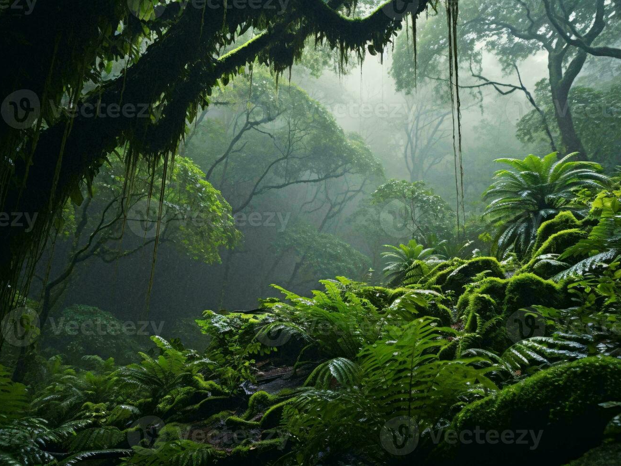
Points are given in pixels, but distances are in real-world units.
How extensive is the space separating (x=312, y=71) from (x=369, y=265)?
14.8 m

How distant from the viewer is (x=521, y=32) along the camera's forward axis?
56.1 ft

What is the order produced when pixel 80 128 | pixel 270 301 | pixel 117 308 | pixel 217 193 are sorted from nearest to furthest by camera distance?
pixel 80 128
pixel 270 301
pixel 217 193
pixel 117 308

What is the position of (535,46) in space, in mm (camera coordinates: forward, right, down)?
(19632, 12286, -10165)

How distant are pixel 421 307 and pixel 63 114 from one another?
353 centimetres

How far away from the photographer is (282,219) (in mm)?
26599

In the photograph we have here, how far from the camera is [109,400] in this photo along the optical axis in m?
4.33

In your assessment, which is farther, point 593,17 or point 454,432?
point 593,17

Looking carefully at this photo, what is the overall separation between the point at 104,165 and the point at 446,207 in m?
14.3

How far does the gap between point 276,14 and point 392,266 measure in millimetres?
8287

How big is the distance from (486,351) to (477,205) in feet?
94.1

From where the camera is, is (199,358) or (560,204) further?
(560,204)

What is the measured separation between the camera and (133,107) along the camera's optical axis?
8.82ft

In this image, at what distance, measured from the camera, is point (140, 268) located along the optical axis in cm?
1975

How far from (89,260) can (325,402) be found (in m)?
19.2

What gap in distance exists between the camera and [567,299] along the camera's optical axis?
309 centimetres

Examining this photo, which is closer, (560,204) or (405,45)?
(560,204)

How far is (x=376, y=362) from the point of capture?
81.5 inches

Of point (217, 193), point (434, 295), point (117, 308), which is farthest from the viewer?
point (117, 308)

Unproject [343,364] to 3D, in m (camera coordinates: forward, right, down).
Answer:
(2.53, 0.23, 0.93)

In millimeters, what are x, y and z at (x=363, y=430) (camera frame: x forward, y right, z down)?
(1856, 273, 1025)

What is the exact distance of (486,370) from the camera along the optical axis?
74.5 inches

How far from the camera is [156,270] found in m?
21.2
